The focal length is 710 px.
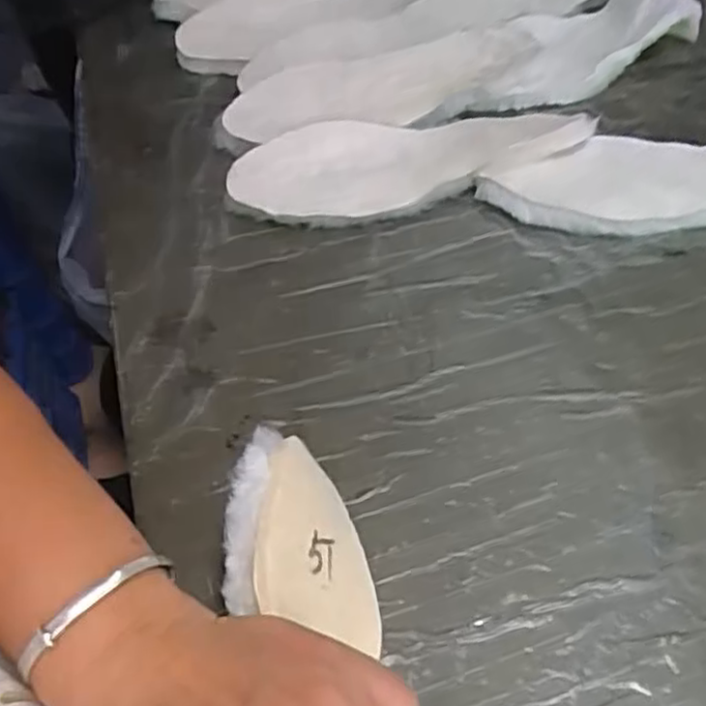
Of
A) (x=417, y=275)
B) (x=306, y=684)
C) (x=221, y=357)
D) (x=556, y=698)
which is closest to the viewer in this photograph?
(x=306, y=684)

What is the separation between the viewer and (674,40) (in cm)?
63.6

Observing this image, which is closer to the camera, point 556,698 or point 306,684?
point 306,684

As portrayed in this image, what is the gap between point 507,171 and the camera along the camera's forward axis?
517 mm

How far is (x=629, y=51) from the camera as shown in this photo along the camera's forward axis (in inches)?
23.06

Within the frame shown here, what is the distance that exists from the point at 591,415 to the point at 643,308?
96 mm

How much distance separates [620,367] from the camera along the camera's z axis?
0.429 metres

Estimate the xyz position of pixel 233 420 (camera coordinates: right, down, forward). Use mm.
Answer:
(-70, 40, 417)

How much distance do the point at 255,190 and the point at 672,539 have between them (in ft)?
1.141

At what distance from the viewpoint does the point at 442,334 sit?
1.480 ft

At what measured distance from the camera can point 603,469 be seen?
0.391 m

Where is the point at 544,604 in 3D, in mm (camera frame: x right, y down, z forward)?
(94, 124, 347)

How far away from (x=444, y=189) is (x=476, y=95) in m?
0.105

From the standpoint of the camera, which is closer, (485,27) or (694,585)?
(694,585)

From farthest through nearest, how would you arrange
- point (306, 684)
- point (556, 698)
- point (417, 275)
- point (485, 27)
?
point (485, 27), point (417, 275), point (556, 698), point (306, 684)

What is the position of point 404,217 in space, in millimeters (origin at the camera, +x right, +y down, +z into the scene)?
(37, -98, 511)

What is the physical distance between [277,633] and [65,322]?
112.9cm

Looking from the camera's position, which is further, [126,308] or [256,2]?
[256,2]

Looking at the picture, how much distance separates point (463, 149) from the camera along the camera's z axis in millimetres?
533

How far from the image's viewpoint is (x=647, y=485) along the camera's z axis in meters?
0.383

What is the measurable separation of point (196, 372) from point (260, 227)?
13.1 centimetres

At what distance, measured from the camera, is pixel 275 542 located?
0.297 meters

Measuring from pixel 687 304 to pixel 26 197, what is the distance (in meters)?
0.934
